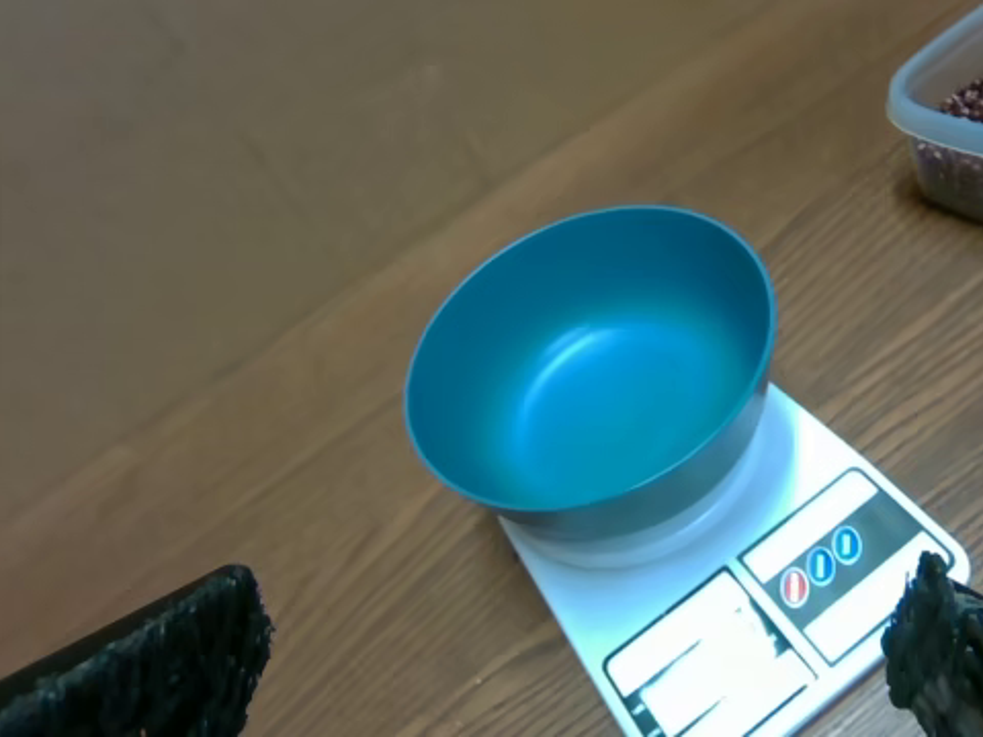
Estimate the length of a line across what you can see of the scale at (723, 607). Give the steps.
Real size ~ 15.4 cm
Edges: (584, 663), (892, 484)
Size in the image = sqrt((892 - 584)**2 + (663 - 484)**2) = 356 px
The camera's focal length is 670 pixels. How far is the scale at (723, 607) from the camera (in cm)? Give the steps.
Distance from the camera = focal length * real size / size in the image = 670 * 15.4 / 356 = 29.0 cm
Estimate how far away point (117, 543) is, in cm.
46.8
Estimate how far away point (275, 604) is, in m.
0.385
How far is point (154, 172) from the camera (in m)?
0.471
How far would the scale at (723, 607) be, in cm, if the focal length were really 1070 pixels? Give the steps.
Distance from the camera = focal length * real size / size in the image = 1070 * 15.4 / 356 = 46.3 cm
